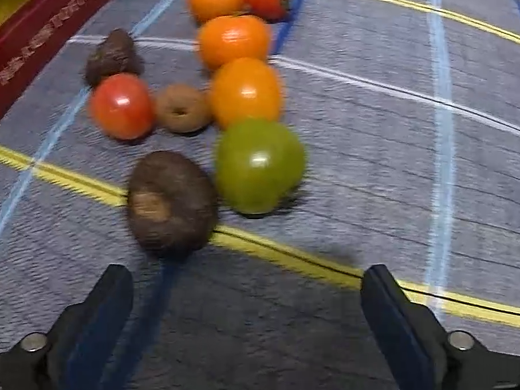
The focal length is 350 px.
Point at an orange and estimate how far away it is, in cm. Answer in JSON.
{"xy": [244, 86], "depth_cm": 14.9}
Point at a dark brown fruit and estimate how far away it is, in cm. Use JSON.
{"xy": [170, 211], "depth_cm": 12.6}
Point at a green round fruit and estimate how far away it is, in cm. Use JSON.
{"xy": [260, 159], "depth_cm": 12.5}
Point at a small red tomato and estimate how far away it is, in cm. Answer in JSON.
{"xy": [120, 105], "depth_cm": 15.7}
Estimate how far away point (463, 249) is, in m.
0.129
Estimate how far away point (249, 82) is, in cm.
14.9
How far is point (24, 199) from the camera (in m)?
0.161
